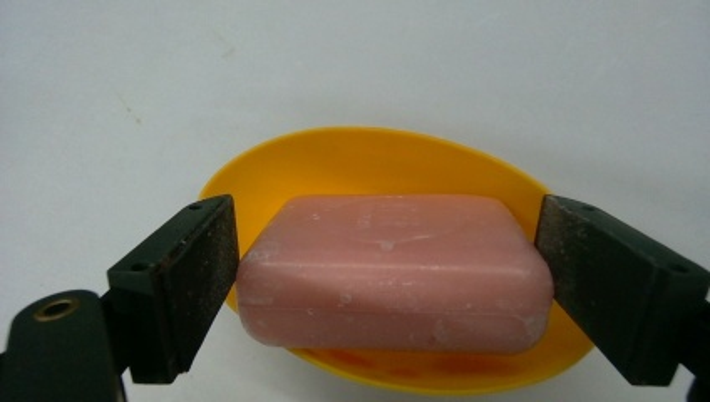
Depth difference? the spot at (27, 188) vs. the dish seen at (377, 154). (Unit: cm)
9.4
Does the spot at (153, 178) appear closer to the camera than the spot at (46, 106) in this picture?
yes
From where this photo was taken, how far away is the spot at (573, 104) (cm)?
17.6
